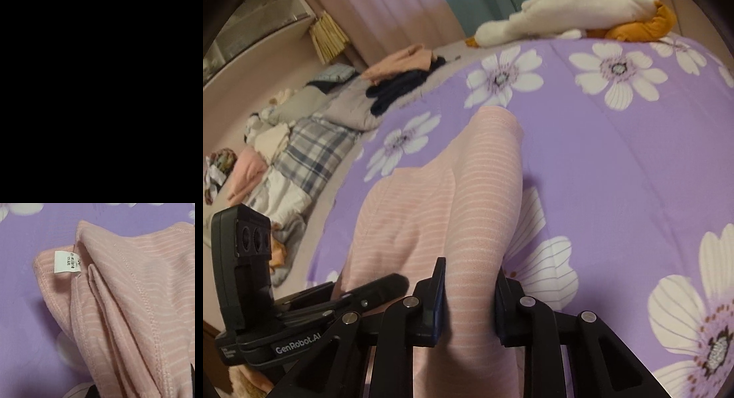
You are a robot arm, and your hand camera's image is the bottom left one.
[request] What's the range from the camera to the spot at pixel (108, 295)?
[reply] Approx. 10.4 cm.
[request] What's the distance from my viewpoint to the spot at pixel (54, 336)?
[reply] Approx. 19.8 cm.
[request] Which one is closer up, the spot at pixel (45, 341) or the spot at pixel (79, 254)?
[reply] The spot at pixel (79, 254).
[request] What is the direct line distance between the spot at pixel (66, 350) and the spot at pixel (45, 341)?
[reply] Approx. 2.5 cm.
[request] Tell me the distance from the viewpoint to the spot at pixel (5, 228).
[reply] Approx. 29.5 cm.
